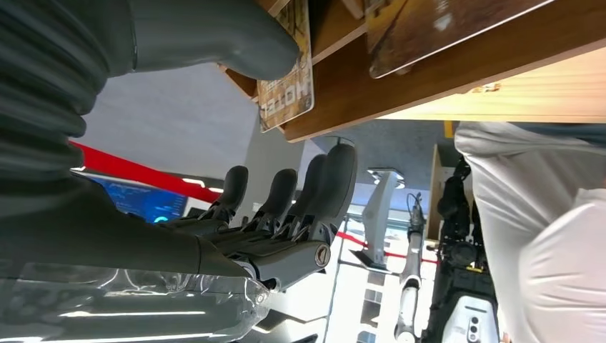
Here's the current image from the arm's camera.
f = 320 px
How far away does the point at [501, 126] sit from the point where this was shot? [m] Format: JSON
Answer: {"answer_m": 0.681}
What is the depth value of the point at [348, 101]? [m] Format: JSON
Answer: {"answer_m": 0.157}
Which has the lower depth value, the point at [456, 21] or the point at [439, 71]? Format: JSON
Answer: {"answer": "point at [456, 21]"}
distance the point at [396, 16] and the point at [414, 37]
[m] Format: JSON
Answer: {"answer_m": 0.010}
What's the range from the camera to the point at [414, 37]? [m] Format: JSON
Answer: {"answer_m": 0.092}
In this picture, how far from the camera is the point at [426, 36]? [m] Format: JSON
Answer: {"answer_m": 0.089}
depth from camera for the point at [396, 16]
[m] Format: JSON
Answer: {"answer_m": 0.096}
